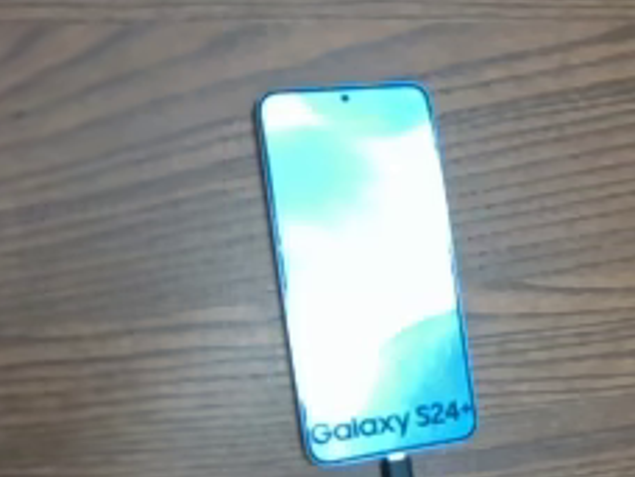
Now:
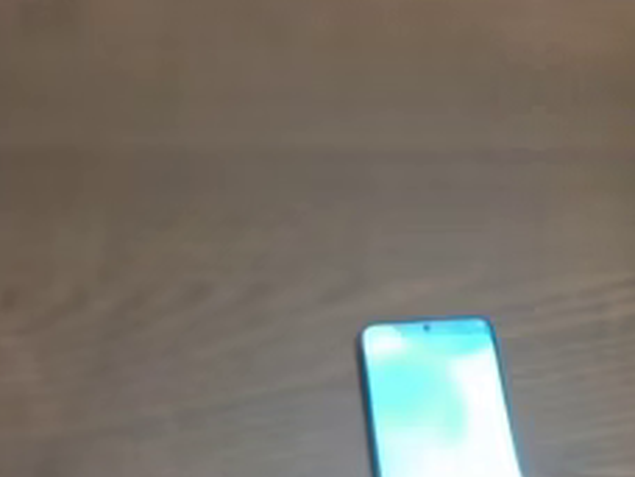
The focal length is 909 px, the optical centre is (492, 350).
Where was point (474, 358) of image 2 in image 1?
[405, 140]
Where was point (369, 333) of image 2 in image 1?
[270, 104]
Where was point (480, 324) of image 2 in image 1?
[413, 94]
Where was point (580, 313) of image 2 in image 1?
[539, 77]
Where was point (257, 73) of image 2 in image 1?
out of view
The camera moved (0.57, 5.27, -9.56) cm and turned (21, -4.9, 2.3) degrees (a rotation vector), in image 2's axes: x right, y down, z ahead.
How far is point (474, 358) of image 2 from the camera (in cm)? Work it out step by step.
Match in image 1: (405, 140)
Lens distortion: small
Corrected for the turn = (405, 140) rotated by (-21, 4.9, -2.3) degrees = (483, 480)
Shift in y = 480 - 358 = 122 px
Pixels from centre = 480 - 350 = 130 px
Depth = (focal length * move down - pixels from centre * move ahead) / shift = (909 * 5.27 - 130 * (-9.56)) / 122 = (4790.43 - (-1242.8)) / 122 = 6033.23 / 122 = 49.5 cm
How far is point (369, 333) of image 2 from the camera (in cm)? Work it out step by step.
Match in image 1: (270, 104)
Lens distortion: small
Corrected for the turn = (270, 104) rotated by (-21, 4.9, -2.3) degrees = (354, 452)
Shift in y = 452 - 333 = 119 px
Pixels from centre = 452 - 350 = 102 px
Depth = (focal length * move down - pixels from centre * move ahead) / shift = (909 * 5.27 - 102 * (-9.56)) / 119 = (4790.43 - (-975.12)) / 119 = 5765.55 / 119 = 48.5 cm
